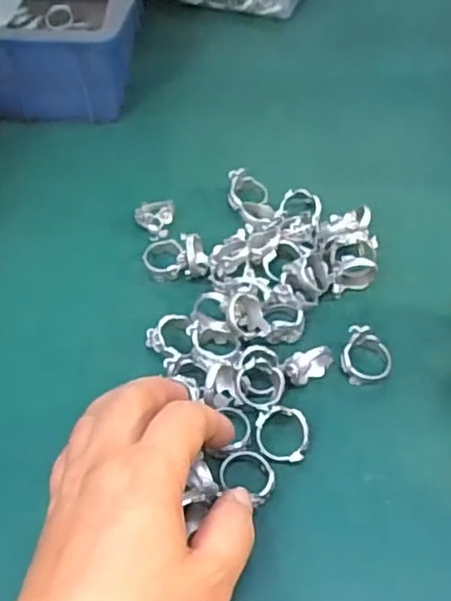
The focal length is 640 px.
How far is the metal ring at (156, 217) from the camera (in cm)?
40.4
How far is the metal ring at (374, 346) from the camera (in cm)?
33.5
